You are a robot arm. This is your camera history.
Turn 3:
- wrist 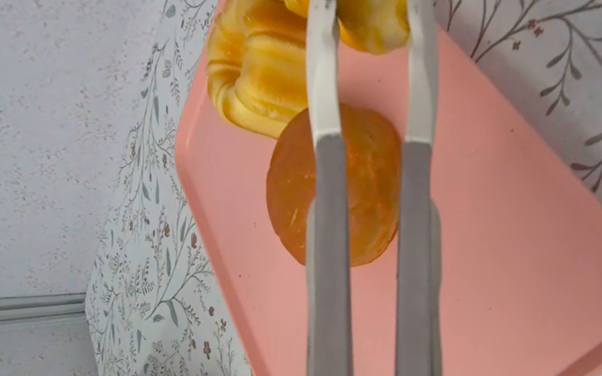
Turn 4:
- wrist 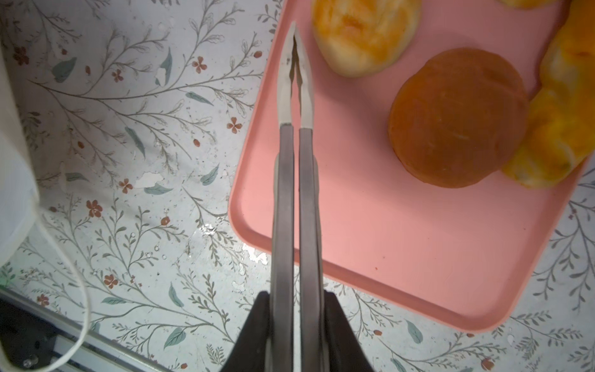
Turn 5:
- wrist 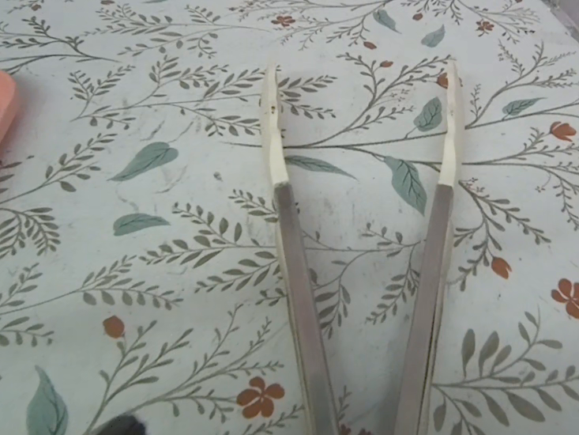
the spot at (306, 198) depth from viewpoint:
10.2 inches
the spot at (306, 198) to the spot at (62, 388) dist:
4.5 inches
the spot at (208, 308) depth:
8.9 inches
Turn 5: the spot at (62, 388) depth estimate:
8.4 inches
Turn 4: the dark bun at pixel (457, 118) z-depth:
5.6 inches
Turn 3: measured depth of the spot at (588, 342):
6.3 inches
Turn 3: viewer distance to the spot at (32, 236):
31.0 inches
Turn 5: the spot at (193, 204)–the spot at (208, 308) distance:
2.2 inches
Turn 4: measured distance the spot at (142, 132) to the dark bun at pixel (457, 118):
10.8 inches
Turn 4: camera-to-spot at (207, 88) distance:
8.1 inches
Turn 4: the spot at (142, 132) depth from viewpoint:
8.5 inches
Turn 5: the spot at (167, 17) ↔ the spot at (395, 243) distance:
9.4 inches
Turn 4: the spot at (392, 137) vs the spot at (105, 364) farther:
The spot at (105, 364)
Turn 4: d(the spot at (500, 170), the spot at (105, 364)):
18.0 inches
